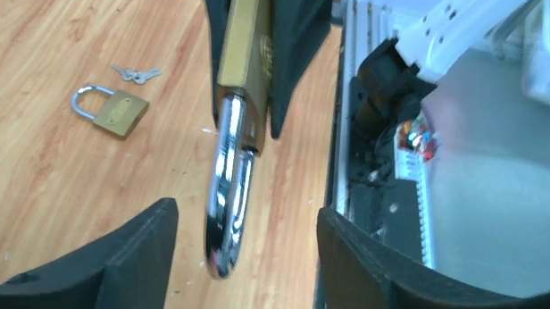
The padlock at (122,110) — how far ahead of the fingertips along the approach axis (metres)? ~0.311m
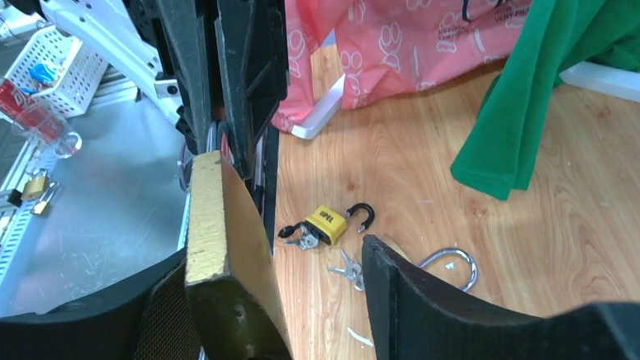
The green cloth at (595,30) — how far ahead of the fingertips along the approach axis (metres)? ~0.296m
